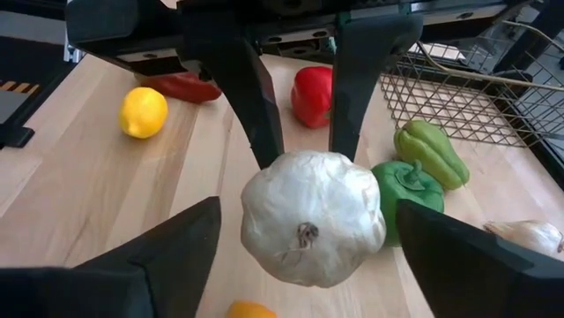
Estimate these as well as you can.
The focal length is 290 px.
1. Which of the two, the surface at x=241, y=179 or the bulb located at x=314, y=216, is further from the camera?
The surface at x=241, y=179, by depth.
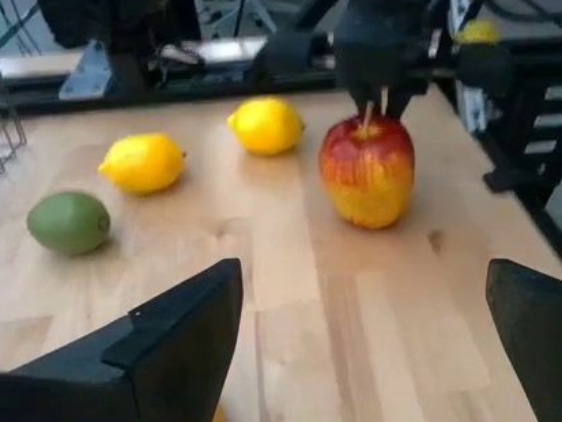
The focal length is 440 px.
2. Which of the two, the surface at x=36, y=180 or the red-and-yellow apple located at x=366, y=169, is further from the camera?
The surface at x=36, y=180, by depth.
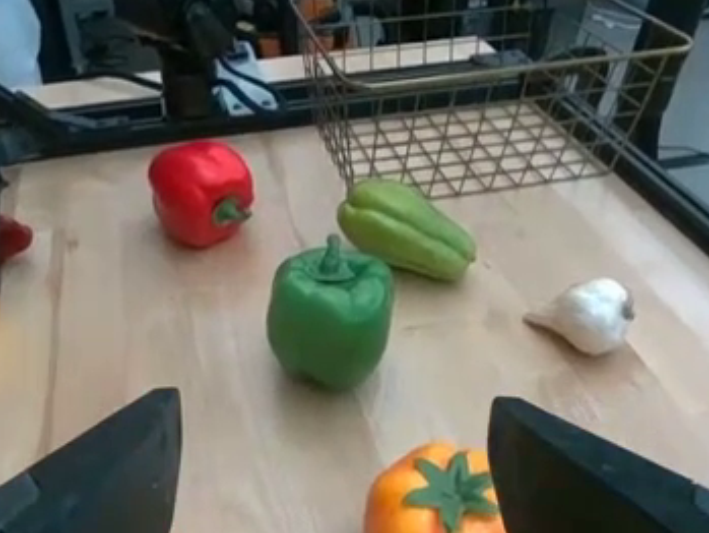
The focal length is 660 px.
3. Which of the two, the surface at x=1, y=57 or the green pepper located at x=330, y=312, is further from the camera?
The surface at x=1, y=57, by depth.
